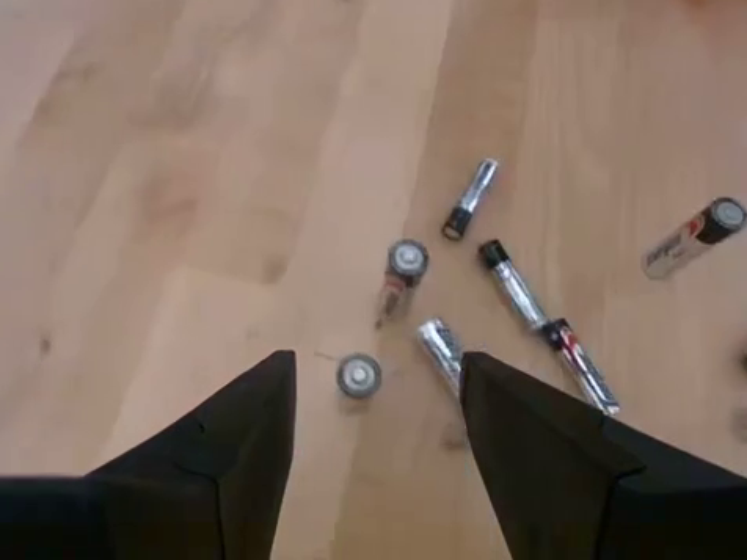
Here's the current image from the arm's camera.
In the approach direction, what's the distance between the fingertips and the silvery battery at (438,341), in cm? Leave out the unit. 8.1
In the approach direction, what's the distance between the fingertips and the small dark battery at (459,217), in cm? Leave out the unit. 11.8
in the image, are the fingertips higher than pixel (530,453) yes
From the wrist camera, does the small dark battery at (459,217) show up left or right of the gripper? right
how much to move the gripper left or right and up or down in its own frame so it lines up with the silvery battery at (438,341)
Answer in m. 0.026 to the right, then 0.033 down
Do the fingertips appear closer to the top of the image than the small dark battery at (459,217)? no
